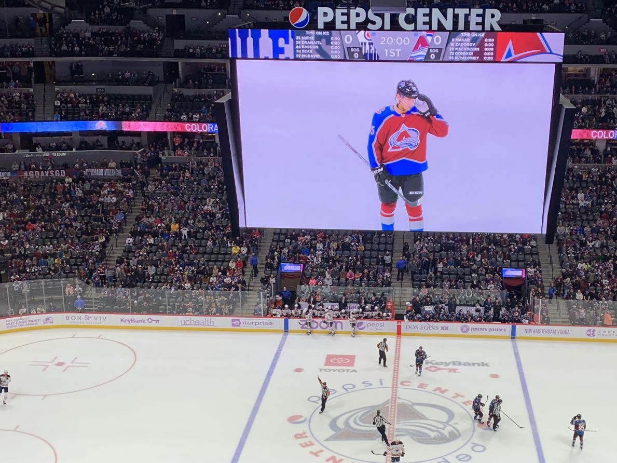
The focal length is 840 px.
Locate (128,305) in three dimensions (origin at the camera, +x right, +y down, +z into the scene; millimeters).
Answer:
(-7082, 3006, 34116)

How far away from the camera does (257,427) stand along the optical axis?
24.2 meters

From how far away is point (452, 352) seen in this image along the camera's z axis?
30750 millimetres

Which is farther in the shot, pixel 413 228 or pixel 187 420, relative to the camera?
pixel 413 228

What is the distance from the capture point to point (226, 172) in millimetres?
32693

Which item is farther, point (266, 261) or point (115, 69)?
point (115, 69)

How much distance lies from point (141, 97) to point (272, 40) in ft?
55.5

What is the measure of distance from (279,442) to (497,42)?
51.8 ft

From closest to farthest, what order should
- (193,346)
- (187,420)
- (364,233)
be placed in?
(187,420) < (193,346) < (364,233)

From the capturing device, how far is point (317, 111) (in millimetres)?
31536

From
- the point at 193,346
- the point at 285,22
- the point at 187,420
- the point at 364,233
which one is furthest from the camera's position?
the point at 285,22

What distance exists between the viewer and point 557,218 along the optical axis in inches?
1285

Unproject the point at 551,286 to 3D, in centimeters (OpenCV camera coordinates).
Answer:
(1025, 230, 3436)

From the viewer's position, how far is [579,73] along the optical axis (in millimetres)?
44677

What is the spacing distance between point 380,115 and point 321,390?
10.6 m

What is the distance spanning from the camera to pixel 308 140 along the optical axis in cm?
3186

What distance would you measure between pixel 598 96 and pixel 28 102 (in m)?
28.7

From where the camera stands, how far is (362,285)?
3453 cm

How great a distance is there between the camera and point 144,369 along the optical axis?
2935cm

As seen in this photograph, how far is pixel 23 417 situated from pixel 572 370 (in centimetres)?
1792

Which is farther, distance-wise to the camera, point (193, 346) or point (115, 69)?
point (115, 69)

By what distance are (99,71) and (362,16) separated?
22799 mm

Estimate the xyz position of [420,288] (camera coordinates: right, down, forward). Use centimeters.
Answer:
(465, 236, 3431)
